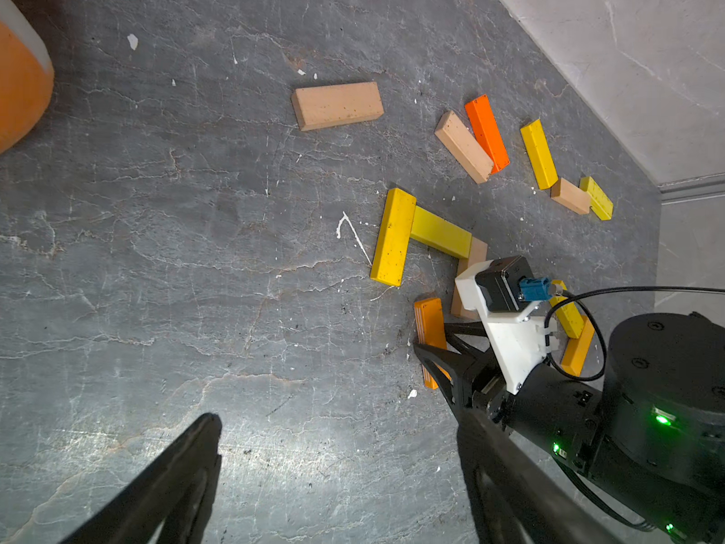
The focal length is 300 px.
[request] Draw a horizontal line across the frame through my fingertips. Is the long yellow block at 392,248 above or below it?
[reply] above
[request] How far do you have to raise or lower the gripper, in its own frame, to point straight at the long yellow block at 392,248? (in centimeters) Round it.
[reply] down: 4
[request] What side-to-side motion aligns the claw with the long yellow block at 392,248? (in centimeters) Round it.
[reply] right: 5
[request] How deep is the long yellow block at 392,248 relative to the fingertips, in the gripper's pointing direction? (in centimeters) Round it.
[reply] 21
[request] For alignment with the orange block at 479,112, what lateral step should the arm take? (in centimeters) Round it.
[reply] right: 17
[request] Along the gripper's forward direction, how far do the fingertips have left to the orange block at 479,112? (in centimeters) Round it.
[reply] 35
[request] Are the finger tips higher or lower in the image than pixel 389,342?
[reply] lower
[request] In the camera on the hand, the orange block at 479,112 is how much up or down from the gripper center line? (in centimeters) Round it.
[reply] up: 7
